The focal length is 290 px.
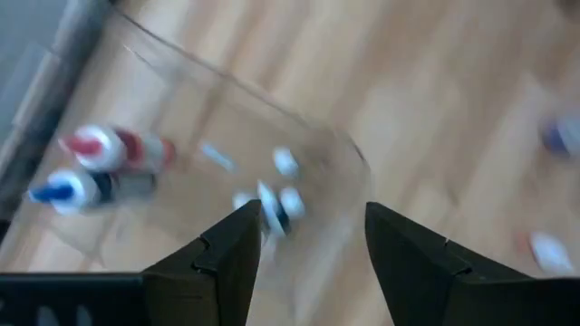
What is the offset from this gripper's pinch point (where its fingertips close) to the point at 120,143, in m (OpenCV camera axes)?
(-0.136, -0.035, 0.103)

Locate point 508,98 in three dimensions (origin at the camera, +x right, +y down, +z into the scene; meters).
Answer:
(0.219, -0.068, 0.293)

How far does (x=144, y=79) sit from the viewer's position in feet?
1.01

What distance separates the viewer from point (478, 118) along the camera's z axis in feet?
0.97

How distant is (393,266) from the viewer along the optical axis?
0.08 metres

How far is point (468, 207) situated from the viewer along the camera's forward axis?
0.30m

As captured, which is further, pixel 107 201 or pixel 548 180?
pixel 548 180

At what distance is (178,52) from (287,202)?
0.19 meters

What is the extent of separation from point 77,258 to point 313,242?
249mm

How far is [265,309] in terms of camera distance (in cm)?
30.1

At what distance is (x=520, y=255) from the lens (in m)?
0.29

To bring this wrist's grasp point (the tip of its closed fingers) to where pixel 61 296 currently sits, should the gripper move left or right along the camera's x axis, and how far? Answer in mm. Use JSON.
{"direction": "left", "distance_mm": 38}

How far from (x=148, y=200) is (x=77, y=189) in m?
0.10

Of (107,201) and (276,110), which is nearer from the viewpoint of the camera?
(107,201)

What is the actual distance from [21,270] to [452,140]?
0.47 m

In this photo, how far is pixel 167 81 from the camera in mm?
307

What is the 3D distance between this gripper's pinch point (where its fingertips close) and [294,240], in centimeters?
20.1

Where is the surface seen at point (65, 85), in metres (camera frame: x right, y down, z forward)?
(-0.239, -0.084, 0.306)

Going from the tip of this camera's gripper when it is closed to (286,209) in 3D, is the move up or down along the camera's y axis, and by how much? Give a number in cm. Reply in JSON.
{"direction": "down", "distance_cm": 2.4}

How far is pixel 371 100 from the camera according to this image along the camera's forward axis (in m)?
0.30

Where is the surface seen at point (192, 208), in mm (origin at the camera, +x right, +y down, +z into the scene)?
(-104, 45, 304)

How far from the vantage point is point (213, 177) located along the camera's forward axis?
304mm

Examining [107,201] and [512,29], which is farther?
[512,29]

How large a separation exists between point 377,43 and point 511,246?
24.9 cm

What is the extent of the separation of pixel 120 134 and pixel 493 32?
358mm
